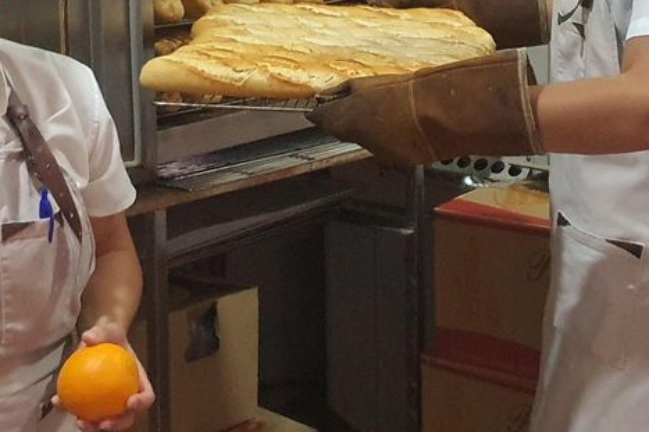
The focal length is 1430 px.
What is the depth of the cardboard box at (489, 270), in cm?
284.8
